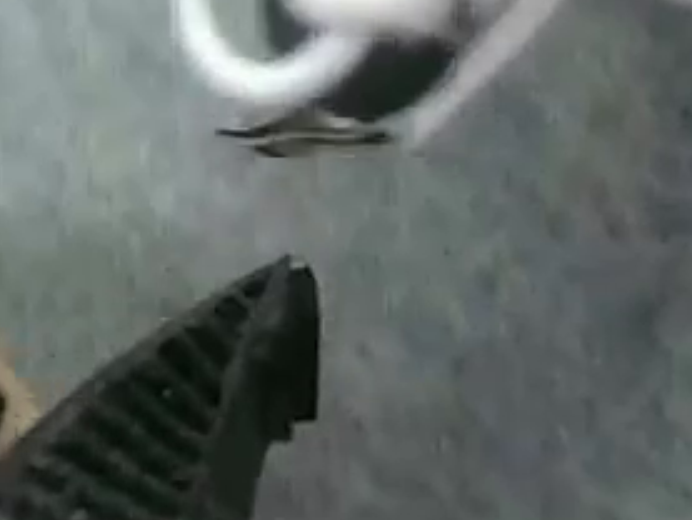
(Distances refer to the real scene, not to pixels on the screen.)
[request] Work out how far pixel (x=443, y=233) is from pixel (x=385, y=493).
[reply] About 2.5 in.
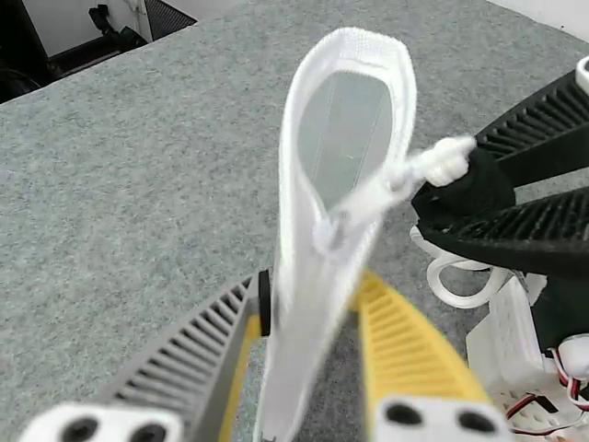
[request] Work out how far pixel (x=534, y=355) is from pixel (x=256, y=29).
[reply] About 19.2 in.
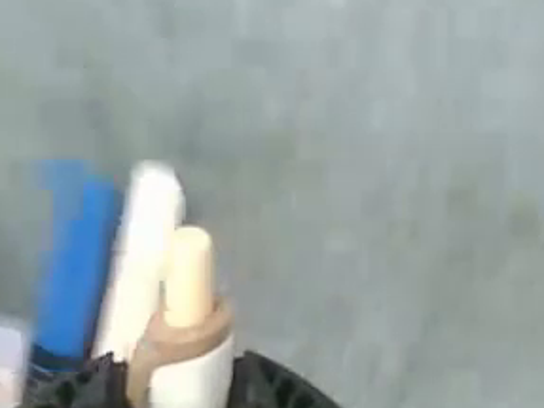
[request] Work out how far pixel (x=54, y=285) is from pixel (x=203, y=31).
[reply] About 2.7 in.
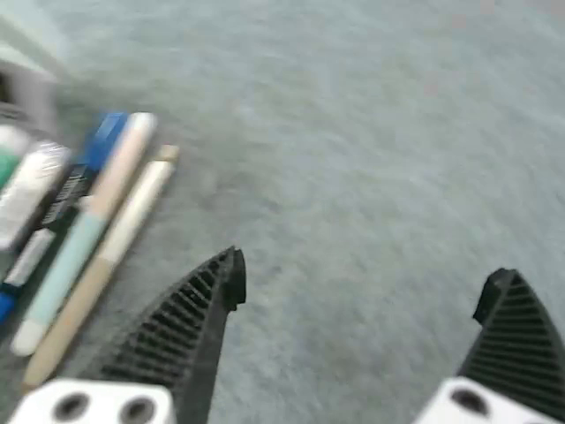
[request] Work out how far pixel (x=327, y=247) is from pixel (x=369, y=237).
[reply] About 1.2 in.
